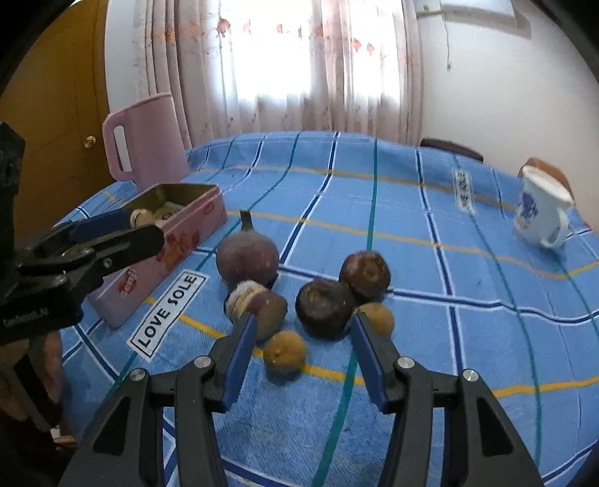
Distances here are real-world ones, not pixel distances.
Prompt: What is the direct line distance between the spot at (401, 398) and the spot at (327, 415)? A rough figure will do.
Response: 7 centimeters

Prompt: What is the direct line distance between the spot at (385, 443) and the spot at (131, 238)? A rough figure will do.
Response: 18 centimeters

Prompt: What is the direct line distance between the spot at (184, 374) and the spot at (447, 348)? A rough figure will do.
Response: 16 centimeters

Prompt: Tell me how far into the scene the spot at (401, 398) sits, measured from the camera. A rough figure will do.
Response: 6 centimeters

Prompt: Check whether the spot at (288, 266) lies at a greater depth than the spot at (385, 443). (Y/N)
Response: Y

